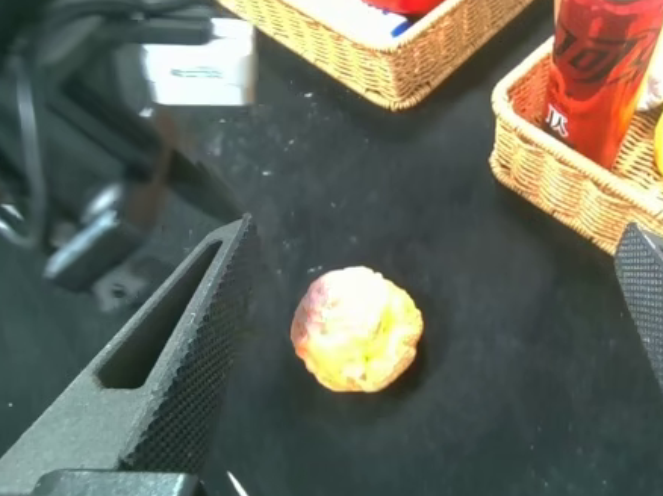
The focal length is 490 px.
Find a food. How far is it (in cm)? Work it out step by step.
Pixel: (359, 324)
Edge pixels: (304, 298), (407, 367)
Size in the image = √((407 − 304)² + (367 − 298)²) = 124 px
Real size ≈ 7.4 cm
Distance = focal length × real size / size in the image = 490 × 7.4 / 124 = 29.2 cm
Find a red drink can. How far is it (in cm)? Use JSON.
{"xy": [610, 12], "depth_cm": 23.3}
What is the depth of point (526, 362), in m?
0.306
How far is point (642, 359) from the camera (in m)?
0.297
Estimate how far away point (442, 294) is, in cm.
33.5
